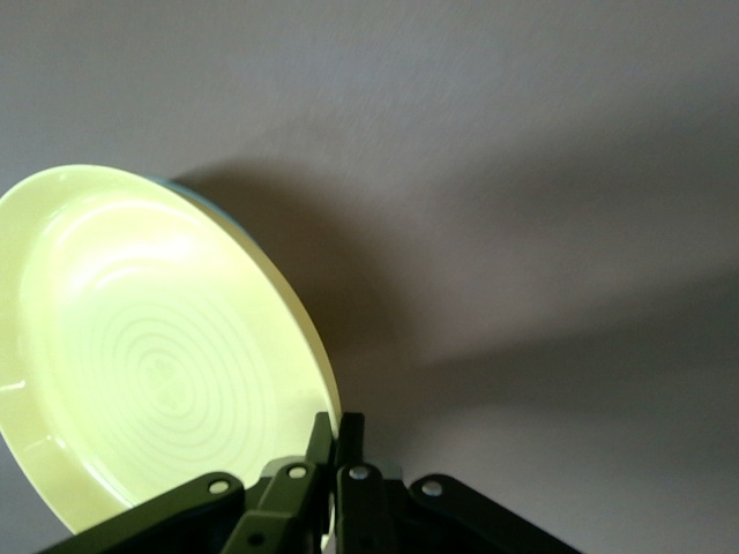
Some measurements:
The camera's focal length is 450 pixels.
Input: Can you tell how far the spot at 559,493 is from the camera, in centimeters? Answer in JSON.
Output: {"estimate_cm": 19.4}
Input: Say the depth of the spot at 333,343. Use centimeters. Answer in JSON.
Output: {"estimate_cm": 20.5}
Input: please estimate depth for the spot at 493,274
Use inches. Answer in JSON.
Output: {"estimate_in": 6.9}
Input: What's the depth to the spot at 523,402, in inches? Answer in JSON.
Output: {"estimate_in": 7.3}
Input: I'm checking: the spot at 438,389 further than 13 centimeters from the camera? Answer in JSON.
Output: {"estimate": true}
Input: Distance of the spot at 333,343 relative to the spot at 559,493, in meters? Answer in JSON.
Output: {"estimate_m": 0.119}
